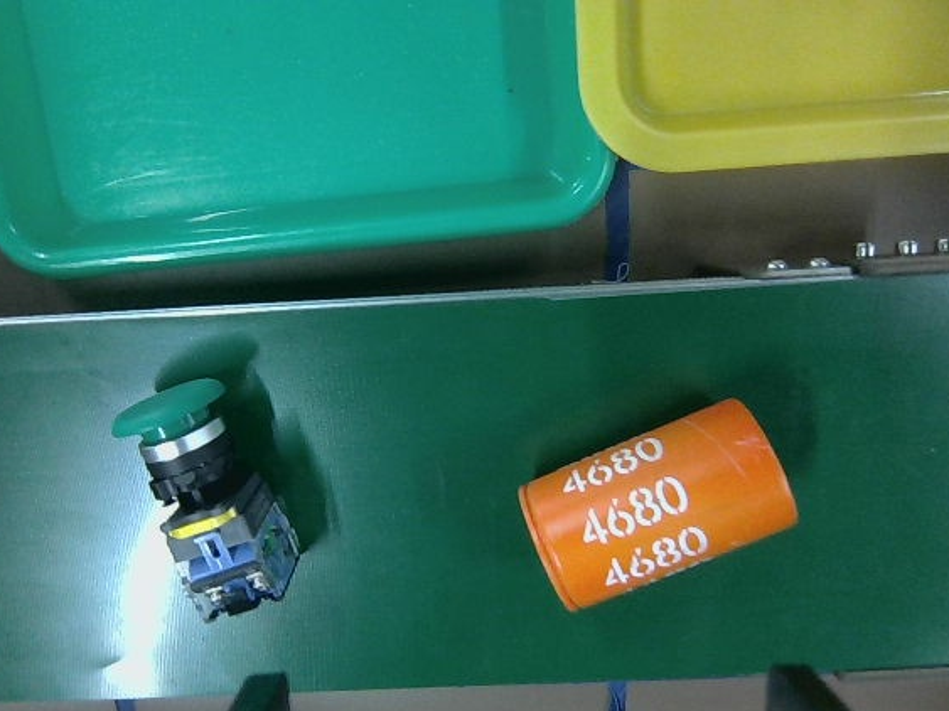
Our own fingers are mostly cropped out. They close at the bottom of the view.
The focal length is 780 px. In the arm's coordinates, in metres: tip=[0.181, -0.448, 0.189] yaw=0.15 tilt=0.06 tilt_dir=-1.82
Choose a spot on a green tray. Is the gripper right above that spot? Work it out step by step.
Green tray: at (142, 135)
Going straight down, the gripper lands at: (506, 502)
Error right in the picture: about -0.146 m
Error up in the picture: about 0.142 m
Picture right, in the arm's axes = (cos(yaw), sin(yaw)) = (cos(0.15), sin(0.15)) = (0.989, 0.149)
Picture up, in the arm's axes = (-sin(yaw), cos(yaw)) = (-0.149, 0.989)
Move = error right * picture right + error up * picture up = -0.146 * (0.989, 0.149) + 0.142 * (-0.149, 0.989) = (-0.166, 0.119) m
Goal = tip + move = (0.181, -0.448) + (-0.166, 0.119) = (0.015, -0.329) m
Length of the move = sqrt((-0.166)^2 + 0.119^2) = 0.204 m
Lined up (within 0.02 m)? 0.204 >= 0.02, so no
